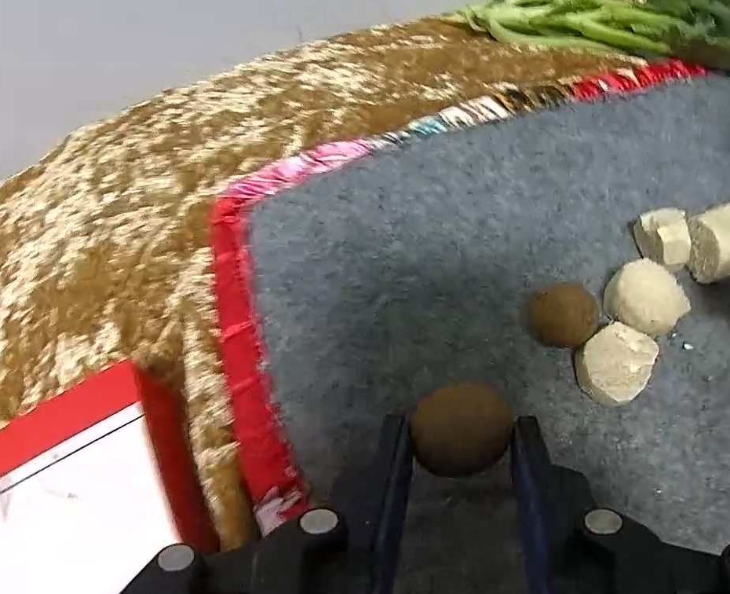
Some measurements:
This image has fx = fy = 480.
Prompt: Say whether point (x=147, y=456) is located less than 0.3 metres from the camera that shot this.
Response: Yes

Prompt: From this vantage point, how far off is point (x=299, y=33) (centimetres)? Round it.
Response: 28 centimetres

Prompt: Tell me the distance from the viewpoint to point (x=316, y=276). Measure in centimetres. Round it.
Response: 17 centimetres

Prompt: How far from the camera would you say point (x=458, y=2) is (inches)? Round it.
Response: 11 inches

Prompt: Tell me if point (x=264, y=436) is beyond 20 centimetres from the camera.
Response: No

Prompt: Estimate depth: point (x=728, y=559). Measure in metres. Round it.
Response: 0.05 metres

